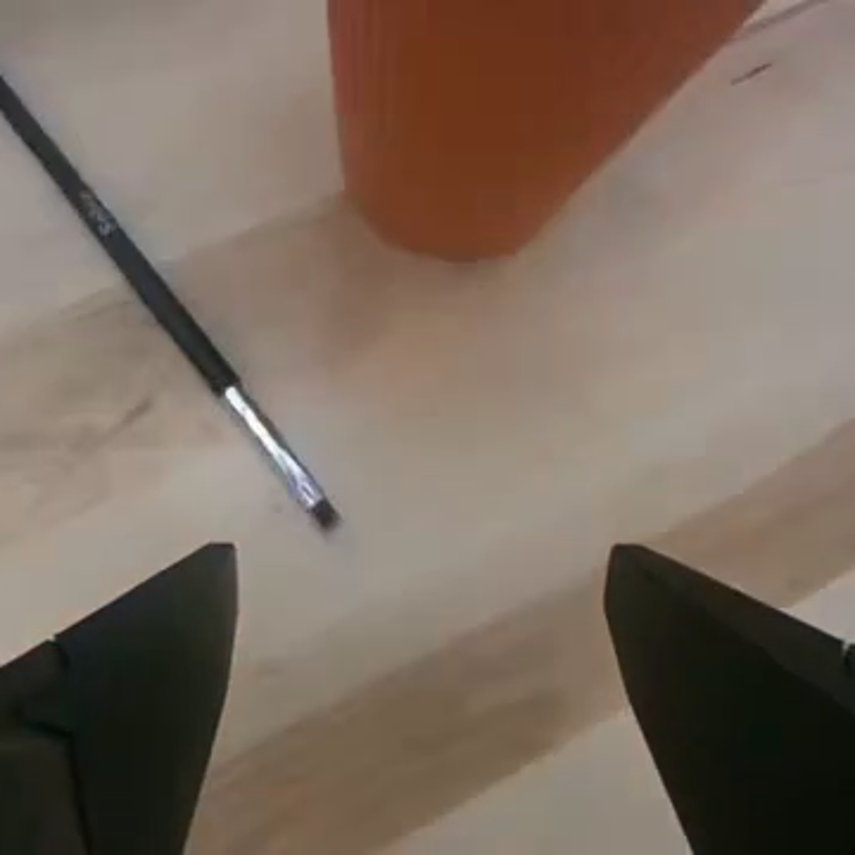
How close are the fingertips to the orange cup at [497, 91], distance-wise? 2.7 in
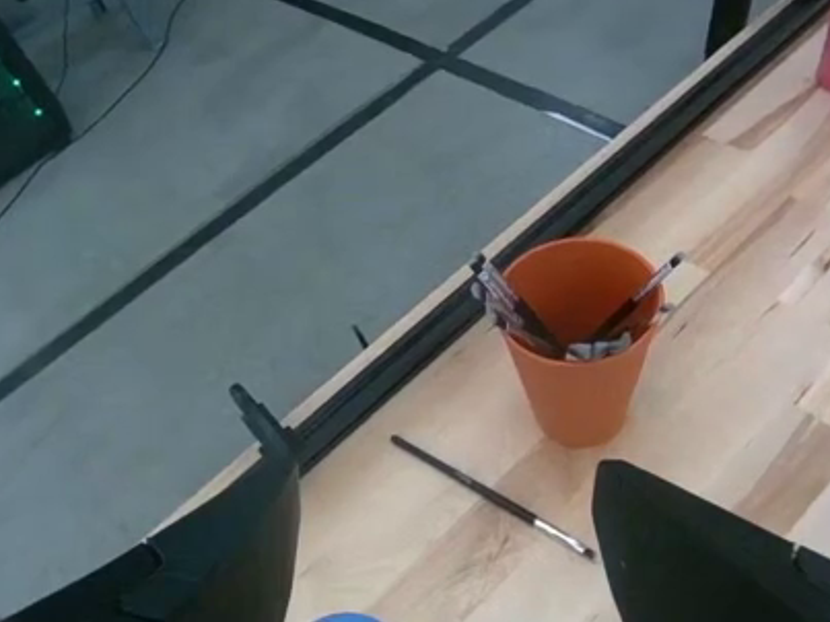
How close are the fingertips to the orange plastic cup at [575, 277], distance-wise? 10.8 in
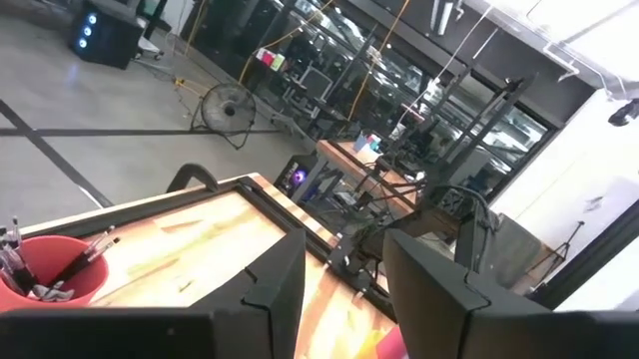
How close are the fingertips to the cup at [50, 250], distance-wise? 13.6 in
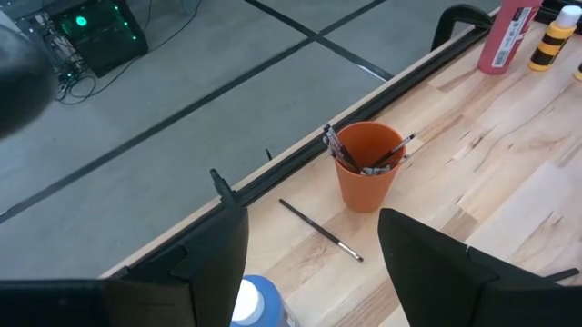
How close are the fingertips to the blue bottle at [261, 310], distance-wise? 5.3 in
